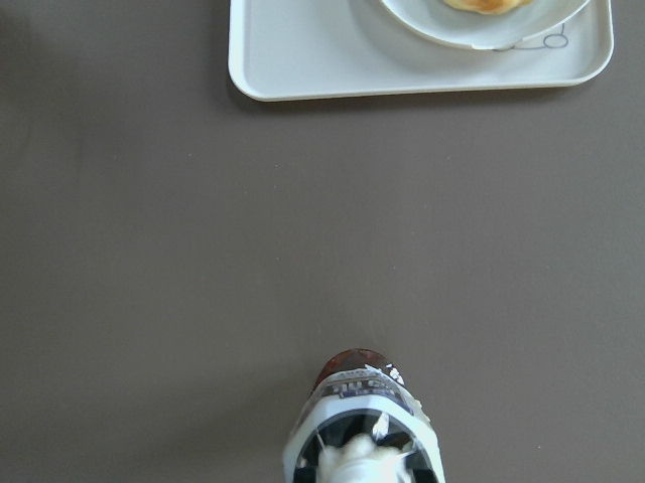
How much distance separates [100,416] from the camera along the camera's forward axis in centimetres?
38.4

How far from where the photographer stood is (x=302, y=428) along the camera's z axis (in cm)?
22.8

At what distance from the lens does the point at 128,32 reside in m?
0.426

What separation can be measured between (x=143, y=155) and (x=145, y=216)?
0.181 ft

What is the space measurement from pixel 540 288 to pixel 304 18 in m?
0.296

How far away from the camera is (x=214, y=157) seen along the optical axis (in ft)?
1.313

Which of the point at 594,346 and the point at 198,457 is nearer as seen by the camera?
the point at 594,346

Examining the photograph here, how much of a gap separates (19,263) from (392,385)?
1.142 ft

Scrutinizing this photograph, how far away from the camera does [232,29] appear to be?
1.327 ft

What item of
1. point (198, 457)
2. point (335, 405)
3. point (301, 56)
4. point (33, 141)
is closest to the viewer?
point (335, 405)

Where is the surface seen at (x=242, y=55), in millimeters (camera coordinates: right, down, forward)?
(-70, -160, 404)

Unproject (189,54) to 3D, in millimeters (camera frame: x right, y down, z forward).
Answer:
(-119, -165, 415)

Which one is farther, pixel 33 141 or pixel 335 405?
pixel 33 141

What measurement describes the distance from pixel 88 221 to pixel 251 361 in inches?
7.47

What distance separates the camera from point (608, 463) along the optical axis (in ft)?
1.089

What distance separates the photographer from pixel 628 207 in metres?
0.352

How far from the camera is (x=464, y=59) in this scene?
380 mm

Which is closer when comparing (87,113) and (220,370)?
(220,370)

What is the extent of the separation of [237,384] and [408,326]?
0.473 feet

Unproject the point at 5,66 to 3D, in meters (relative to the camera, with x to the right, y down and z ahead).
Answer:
(-0.301, -0.164, 0.439)

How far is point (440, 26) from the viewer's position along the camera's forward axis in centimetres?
38.2

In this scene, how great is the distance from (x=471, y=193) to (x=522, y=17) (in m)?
0.148

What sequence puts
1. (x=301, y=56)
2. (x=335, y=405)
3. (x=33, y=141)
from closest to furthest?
1. (x=335, y=405)
2. (x=301, y=56)
3. (x=33, y=141)
